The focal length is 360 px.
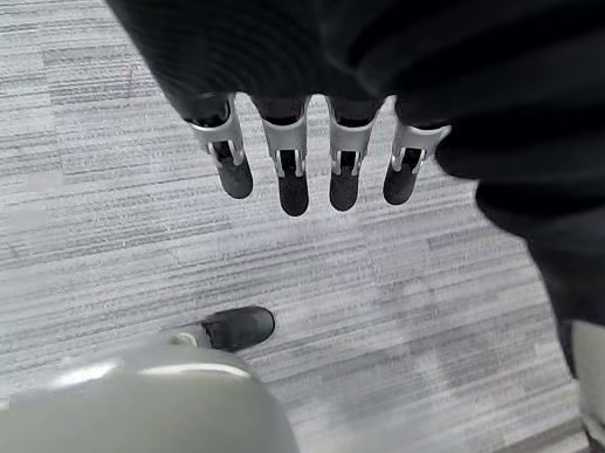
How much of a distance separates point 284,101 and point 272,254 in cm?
46.4

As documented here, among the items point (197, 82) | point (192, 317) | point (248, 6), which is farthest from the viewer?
point (192, 317)

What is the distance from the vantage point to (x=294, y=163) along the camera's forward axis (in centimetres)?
16.7

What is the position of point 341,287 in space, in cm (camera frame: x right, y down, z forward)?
(6.1, 9.6, 56.6)

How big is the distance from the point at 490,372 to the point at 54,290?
26.01 inches

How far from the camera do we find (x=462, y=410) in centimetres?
54.9

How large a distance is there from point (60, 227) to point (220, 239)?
216 mm

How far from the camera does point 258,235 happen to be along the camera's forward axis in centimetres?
56.4

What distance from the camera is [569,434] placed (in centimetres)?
56.2

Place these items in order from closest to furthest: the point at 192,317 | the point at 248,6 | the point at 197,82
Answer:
the point at 248,6 < the point at 197,82 < the point at 192,317

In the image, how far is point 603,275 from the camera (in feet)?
0.200

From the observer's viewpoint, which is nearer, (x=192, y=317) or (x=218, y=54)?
(x=218, y=54)

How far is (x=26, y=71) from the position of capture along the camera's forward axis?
1.836 feet

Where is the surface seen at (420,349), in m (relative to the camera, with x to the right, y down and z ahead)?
(0.187, 0.195, 0.561)

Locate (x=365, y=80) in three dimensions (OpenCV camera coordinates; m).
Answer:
(0.012, -0.027, 0.070)

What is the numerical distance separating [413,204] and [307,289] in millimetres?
232

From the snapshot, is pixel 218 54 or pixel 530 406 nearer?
pixel 218 54

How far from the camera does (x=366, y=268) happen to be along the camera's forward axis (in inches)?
22.74

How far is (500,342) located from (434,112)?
0.633 metres

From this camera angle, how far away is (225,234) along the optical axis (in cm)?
55.7

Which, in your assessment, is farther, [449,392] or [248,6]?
[449,392]

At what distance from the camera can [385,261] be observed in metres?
0.584

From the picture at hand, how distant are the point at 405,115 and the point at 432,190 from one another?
1.929 feet
